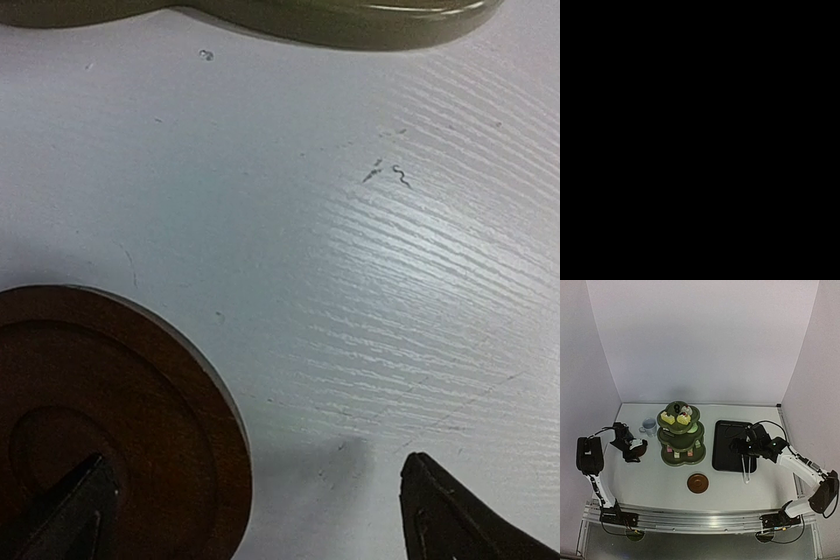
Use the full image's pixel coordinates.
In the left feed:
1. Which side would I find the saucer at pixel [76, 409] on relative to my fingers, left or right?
left
